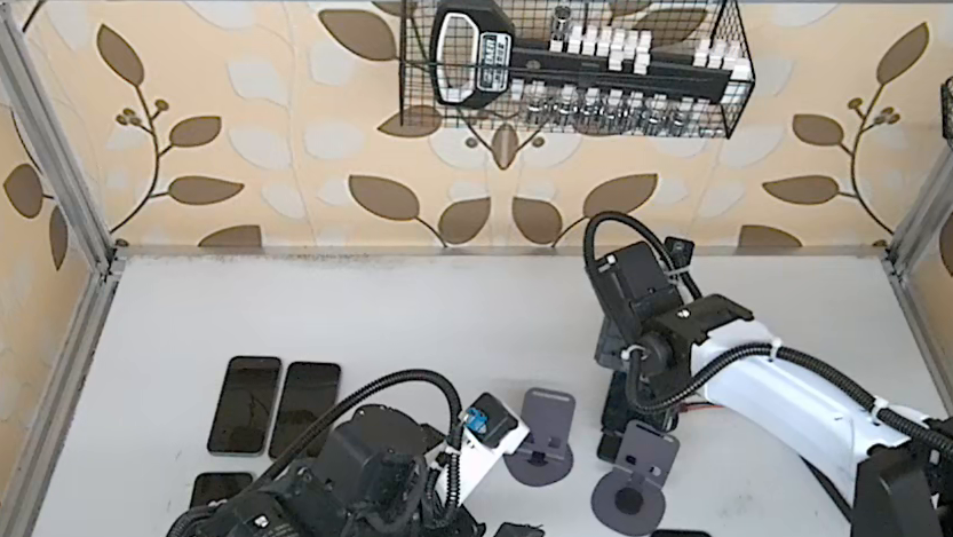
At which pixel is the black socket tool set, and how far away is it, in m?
(478, 58), 0.862 m
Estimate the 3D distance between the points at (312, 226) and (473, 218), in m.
0.237
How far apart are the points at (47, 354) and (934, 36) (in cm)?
121.2
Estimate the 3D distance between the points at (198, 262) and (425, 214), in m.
0.338
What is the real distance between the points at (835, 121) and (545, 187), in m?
0.386
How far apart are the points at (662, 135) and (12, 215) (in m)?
0.800
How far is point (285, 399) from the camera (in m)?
1.061
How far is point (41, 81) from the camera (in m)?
1.064
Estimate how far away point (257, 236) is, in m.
1.251
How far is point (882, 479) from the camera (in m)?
0.503
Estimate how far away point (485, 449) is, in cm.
63.9
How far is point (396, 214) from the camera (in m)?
1.221
